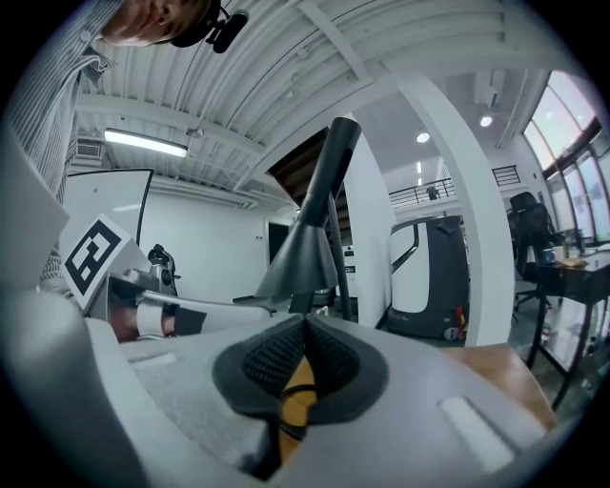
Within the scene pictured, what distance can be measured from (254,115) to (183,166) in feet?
5.726

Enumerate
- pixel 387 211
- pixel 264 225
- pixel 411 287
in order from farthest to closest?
pixel 264 225 → pixel 387 211 → pixel 411 287

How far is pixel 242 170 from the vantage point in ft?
8.280

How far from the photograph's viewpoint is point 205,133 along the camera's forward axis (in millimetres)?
1379

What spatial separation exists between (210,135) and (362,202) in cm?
209.1

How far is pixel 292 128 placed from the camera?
152.6 centimetres

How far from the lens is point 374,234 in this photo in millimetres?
1497

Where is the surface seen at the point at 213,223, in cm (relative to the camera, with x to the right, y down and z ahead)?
(-214.5, -47.4, 301.3)

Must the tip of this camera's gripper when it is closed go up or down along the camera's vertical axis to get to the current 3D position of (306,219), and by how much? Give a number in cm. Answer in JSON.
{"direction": "up", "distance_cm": 8.6}

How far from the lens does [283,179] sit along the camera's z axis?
2.595 metres

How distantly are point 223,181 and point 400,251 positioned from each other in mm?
3472

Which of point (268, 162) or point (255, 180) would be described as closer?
point (268, 162)

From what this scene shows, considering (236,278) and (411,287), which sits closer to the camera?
(411,287)

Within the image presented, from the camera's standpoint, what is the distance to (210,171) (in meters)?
2.368

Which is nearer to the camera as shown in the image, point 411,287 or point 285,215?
point 411,287

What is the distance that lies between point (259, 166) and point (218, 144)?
29.73 inches

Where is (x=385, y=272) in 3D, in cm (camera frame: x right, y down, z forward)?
(104.4, 37.2, 173.1)

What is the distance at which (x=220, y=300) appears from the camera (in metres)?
2.865

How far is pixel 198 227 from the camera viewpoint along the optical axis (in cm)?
275.9

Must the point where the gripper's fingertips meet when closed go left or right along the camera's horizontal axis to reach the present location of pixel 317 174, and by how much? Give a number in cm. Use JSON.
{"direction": "right", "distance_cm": 2.3}

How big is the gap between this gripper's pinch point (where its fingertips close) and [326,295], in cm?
223.4

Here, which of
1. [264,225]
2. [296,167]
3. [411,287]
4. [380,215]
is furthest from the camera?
[264,225]

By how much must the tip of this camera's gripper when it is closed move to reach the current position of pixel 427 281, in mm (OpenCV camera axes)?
(999, 256, 844)

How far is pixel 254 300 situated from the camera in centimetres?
327.0

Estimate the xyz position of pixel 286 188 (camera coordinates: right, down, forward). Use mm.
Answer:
(-374, -1065, 2640)

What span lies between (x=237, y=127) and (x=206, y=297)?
10.608ft

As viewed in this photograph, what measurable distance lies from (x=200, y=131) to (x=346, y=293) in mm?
2070
